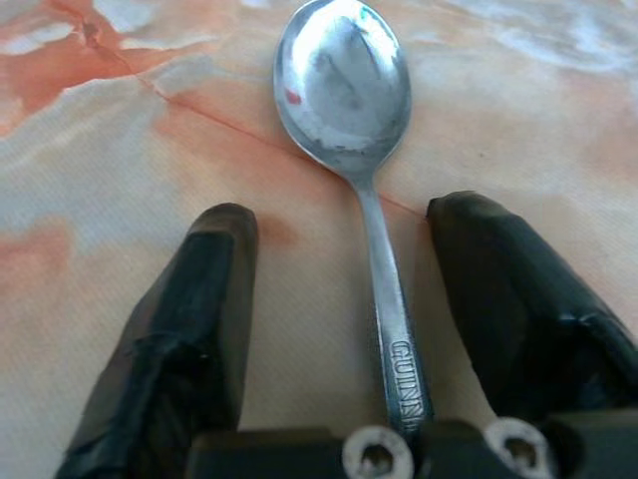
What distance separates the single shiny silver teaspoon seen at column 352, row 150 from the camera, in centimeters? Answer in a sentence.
The camera sees the single shiny silver teaspoon seen at column 352, row 150 at a depth of 12 cm.
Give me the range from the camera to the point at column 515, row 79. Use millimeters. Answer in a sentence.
The point at column 515, row 79 sits 140 mm from the camera.
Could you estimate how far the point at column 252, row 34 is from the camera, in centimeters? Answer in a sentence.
The camera is separated from the point at column 252, row 34 by 15 cm.
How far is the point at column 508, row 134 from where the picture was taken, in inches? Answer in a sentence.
From the lens, the point at column 508, row 134 is about 5 in away.
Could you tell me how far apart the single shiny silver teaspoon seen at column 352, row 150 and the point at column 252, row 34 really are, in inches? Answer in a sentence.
The actual distance between the single shiny silver teaspoon seen at column 352, row 150 and the point at column 252, row 34 is close to 3 in.
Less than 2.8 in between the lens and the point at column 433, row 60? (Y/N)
N.
